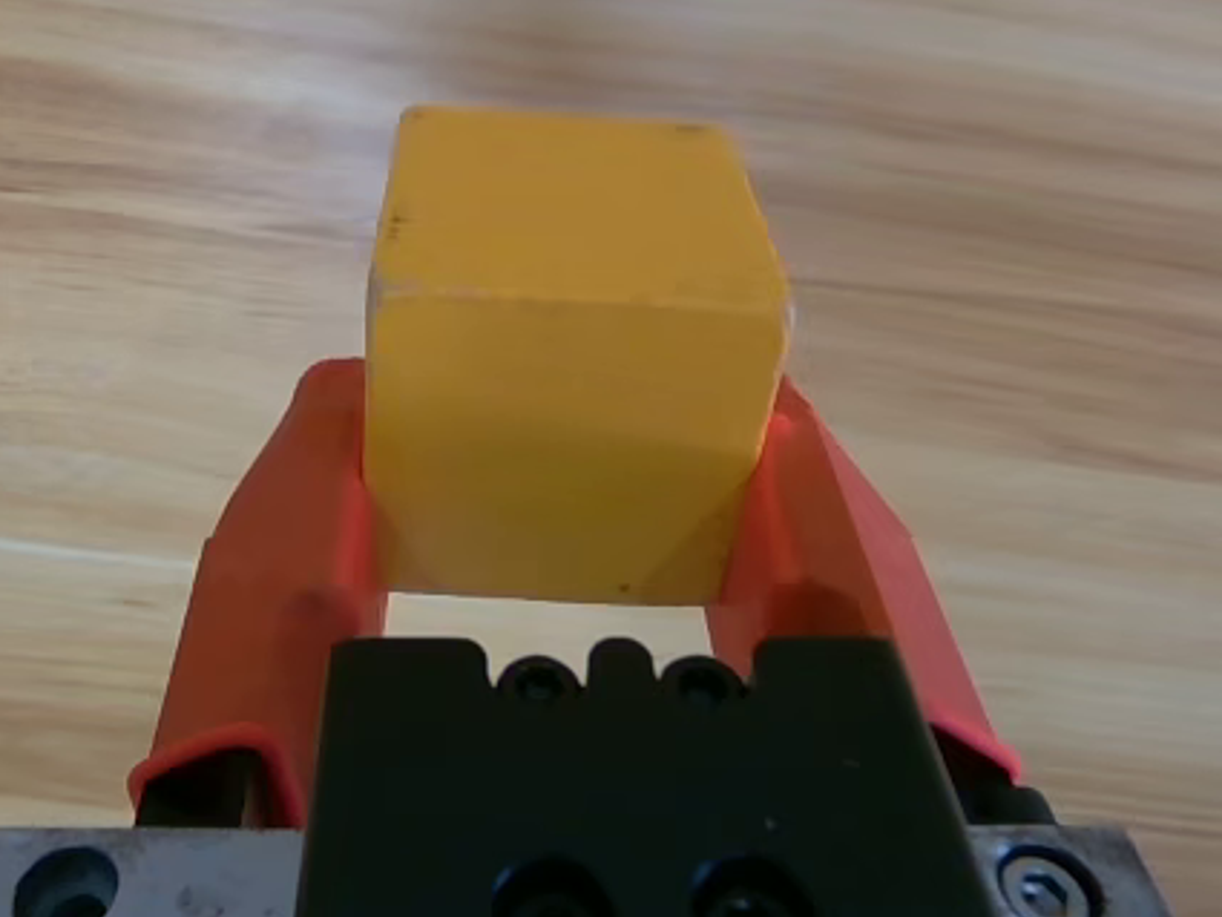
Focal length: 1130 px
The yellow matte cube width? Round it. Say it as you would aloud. Four centimetres.
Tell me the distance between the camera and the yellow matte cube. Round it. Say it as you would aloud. Eleven centimetres.
